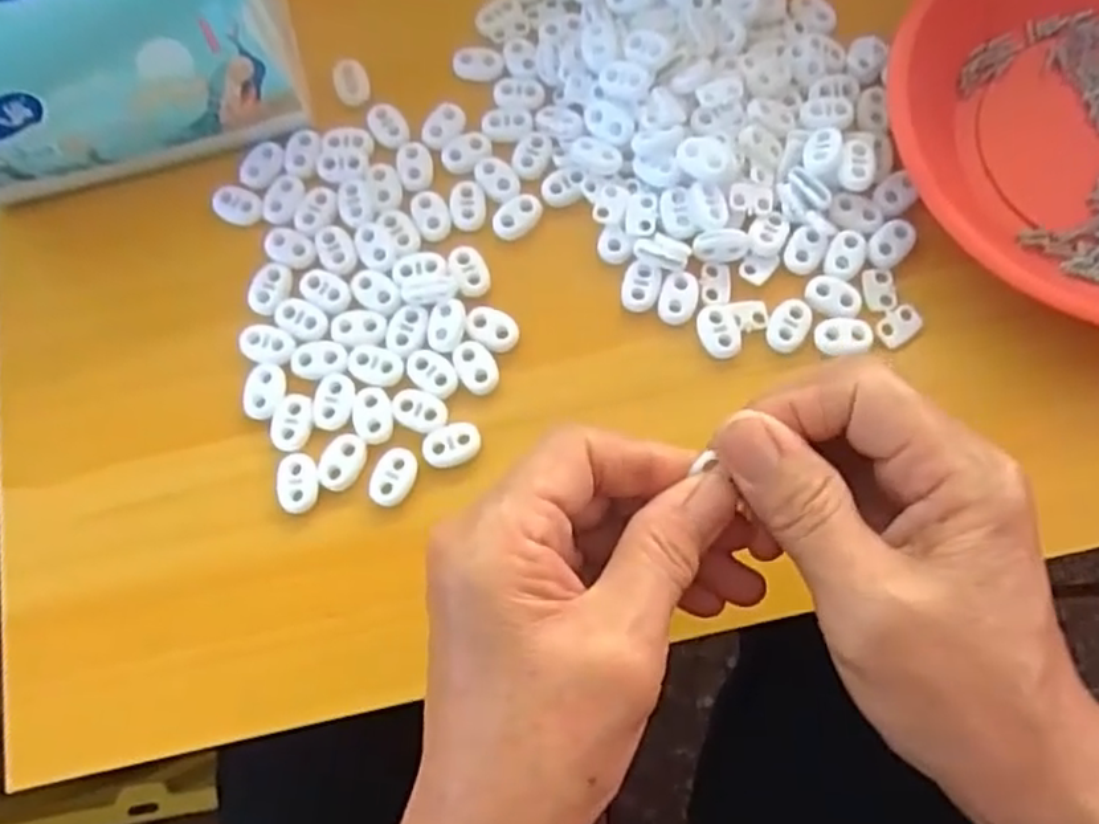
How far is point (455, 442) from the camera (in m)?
0.330
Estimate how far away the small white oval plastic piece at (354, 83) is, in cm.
38.4
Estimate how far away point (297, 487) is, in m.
0.327
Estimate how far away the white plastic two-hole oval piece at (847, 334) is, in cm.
33.9
